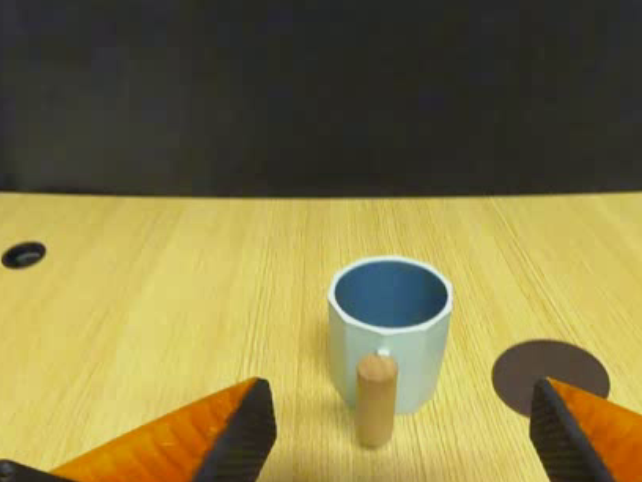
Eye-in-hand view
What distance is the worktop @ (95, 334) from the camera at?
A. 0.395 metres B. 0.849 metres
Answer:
A.
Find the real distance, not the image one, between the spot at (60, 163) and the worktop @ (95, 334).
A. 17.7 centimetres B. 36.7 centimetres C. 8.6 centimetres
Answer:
B.
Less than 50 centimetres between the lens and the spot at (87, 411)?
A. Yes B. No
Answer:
A.
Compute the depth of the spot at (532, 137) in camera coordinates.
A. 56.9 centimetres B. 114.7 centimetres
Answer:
A.
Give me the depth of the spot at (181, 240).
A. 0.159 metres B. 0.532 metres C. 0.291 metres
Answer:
B.
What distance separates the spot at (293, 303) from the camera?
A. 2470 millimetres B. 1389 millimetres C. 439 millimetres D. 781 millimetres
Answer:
C.
